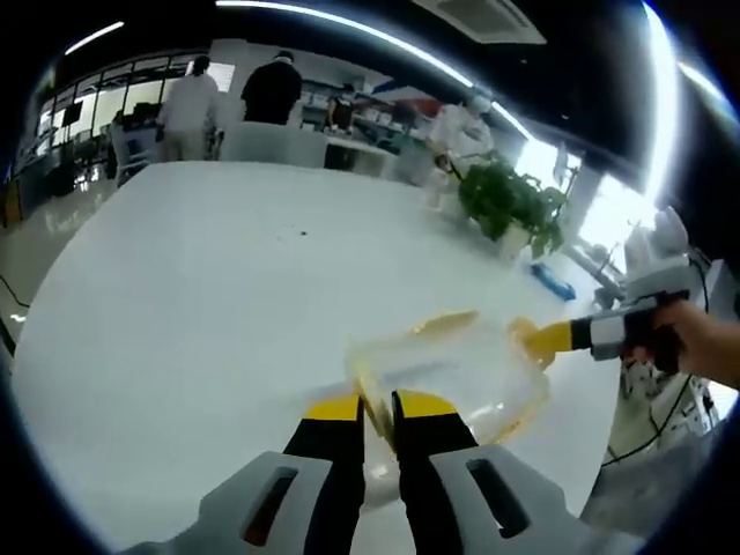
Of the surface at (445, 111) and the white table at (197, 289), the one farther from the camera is the surface at (445, 111).
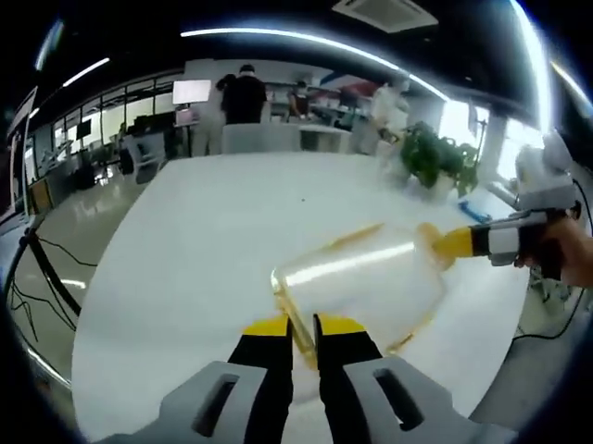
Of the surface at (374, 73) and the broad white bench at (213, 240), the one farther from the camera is the surface at (374, 73).
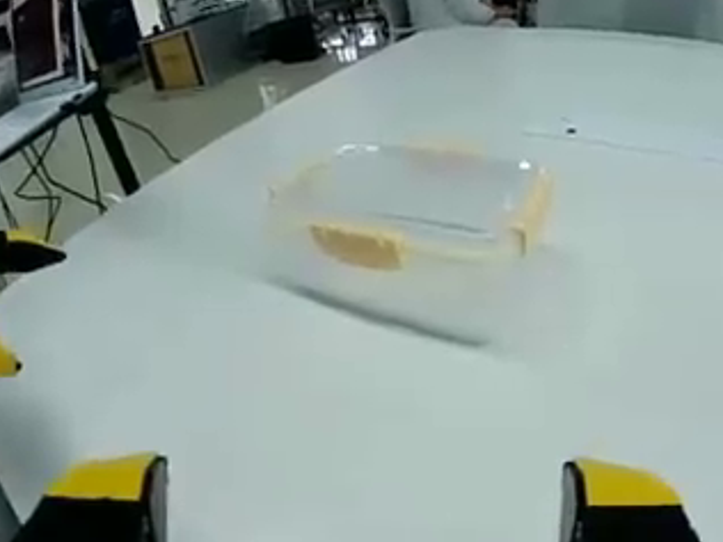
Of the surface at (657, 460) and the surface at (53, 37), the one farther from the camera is the surface at (53, 37).
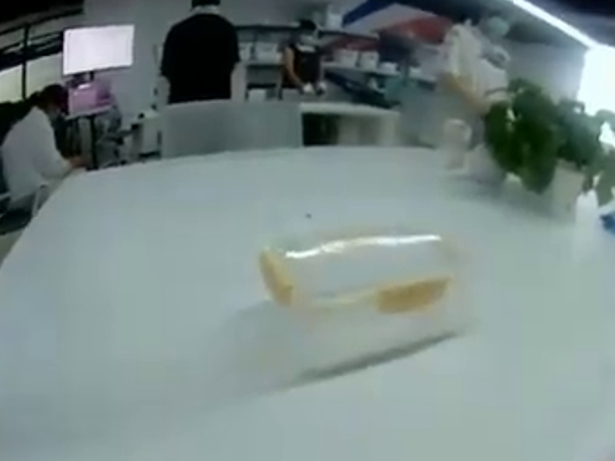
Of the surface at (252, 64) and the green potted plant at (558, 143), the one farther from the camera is the surface at (252, 64).
